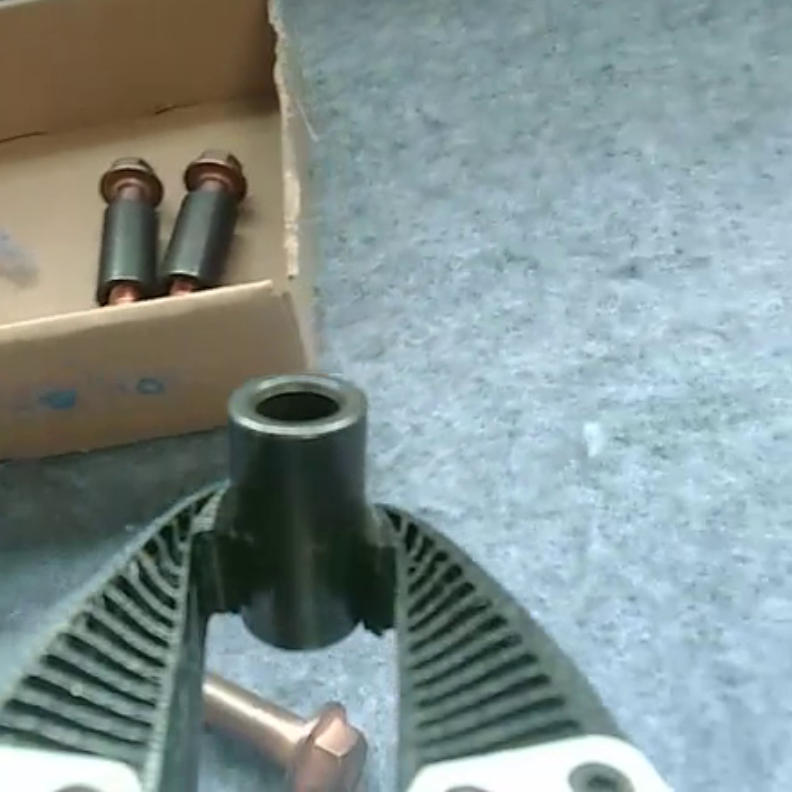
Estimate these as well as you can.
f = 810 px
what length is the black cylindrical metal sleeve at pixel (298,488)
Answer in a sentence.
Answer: Measured end to end, the black cylindrical metal sleeve at pixel (298,488) is approximately 3.7 centimeters.
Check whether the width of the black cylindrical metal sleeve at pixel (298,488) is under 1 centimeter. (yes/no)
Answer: no
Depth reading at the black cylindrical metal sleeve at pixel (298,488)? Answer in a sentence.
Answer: In this image, the depth of the black cylindrical metal sleeve at pixel (298,488) is roughly 10.0 centimeters.
